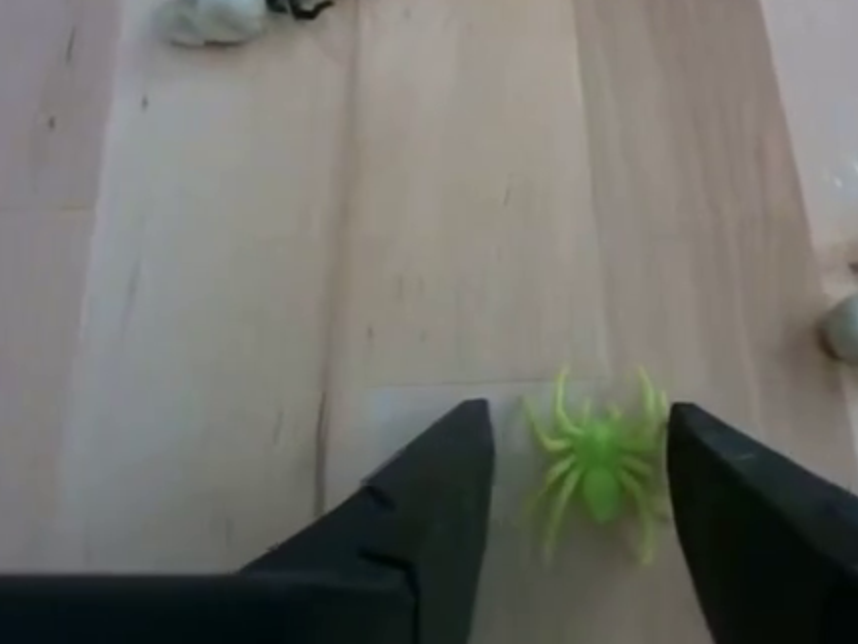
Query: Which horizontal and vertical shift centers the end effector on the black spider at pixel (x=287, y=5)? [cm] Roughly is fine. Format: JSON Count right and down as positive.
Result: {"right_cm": -6, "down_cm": -7}
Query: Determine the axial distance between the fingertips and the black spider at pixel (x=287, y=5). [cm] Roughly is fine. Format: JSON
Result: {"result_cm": 4}
